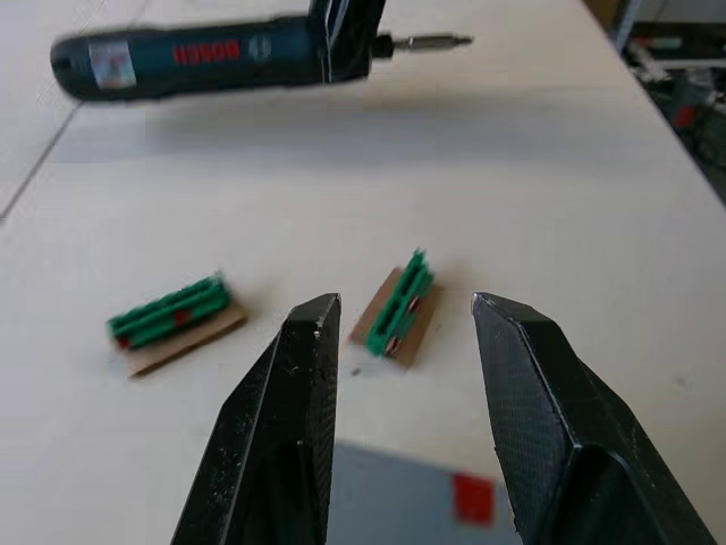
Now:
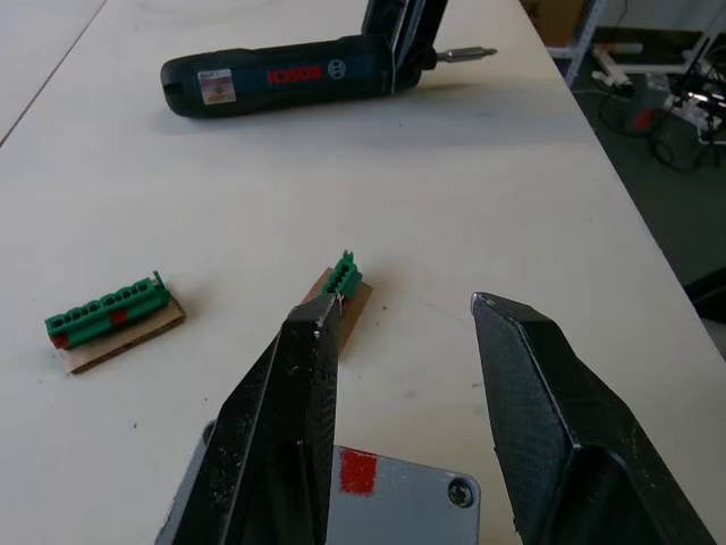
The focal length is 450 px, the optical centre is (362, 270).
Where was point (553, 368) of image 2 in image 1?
on the gripper
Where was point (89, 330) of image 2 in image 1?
[152, 331]
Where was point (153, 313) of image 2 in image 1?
[216, 314]
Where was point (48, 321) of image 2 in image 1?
[111, 322]
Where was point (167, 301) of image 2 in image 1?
[229, 302]
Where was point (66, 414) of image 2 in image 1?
[131, 419]
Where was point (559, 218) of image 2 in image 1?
[635, 216]
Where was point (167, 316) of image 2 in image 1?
[230, 317]
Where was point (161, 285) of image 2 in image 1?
[222, 286]
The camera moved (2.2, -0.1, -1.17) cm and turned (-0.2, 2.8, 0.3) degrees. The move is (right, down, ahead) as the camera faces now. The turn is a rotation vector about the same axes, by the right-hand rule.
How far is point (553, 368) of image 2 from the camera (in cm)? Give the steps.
Same point in image 1: it moves with the camera, so can't triangulate
Depth by eye ≈ 6.8 cm
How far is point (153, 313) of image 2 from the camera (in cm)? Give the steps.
Same point in image 1: (216, 314)
Lens distortion: small
With the camera's turn undone = (216, 314) rotated by (0.2, -2.8, -0.3) degrees = (192, 314)
Disparity in x = 192 - 153 = 39 px
Pixels from centre = 192 - 362 = -170 px
Depth = (focal length * move right - pixels from centre * move ahead) / disparity = (450 * 2.2 - (-170) * (-1.17)) / 39 = (990 - 198.9) / 39 = 791.1 / 39 = 20.3 cm
